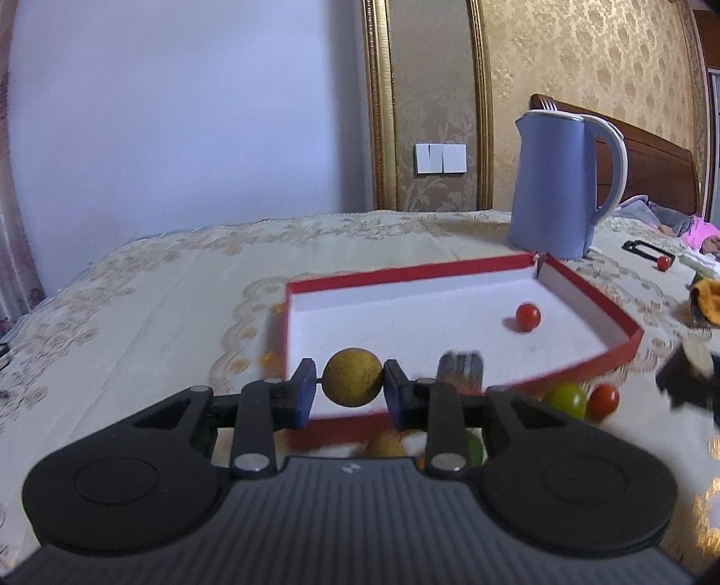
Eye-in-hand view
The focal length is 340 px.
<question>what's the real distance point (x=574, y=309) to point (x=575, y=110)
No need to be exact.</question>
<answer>Approximately 1184 millimeters.</answer>
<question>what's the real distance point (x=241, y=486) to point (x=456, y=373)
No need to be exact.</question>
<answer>Approximately 184 millimeters.</answer>
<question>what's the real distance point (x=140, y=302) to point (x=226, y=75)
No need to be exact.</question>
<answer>Approximately 744 millimeters.</answer>
